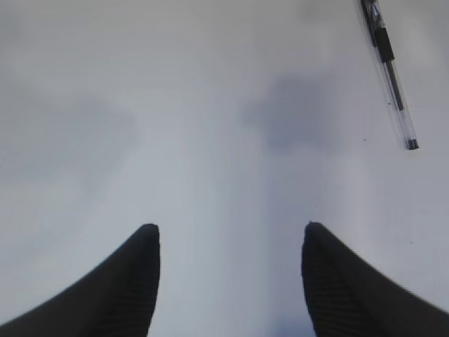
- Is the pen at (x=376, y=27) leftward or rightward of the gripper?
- Right, judging by the image.
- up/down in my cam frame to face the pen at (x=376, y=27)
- The gripper should go up.
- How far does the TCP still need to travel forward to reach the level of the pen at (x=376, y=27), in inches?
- Close to 9.2 inches.
